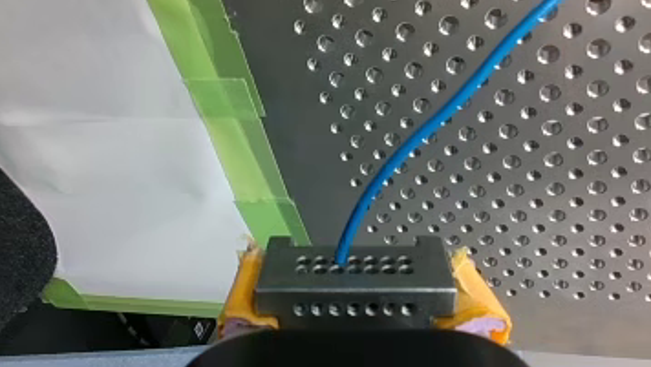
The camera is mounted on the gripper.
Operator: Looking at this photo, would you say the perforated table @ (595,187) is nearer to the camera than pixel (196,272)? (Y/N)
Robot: Y
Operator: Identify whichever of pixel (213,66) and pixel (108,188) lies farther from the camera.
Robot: pixel (108,188)
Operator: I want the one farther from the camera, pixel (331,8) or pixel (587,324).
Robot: pixel (587,324)
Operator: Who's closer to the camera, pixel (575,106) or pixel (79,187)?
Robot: pixel (575,106)
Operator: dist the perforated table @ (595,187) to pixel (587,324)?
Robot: 12.1 cm
